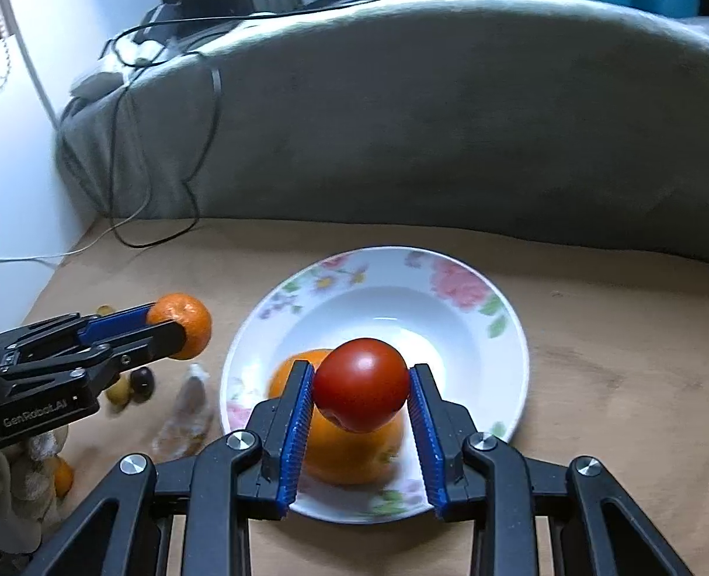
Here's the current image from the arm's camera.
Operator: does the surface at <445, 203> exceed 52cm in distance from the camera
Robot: No
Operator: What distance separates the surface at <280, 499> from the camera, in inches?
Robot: 2.5
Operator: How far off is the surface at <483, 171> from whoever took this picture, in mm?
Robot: 244
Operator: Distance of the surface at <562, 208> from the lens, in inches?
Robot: 9.4
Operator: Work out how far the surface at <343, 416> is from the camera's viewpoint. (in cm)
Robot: 10.6
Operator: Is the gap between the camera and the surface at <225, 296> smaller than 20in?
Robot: Yes
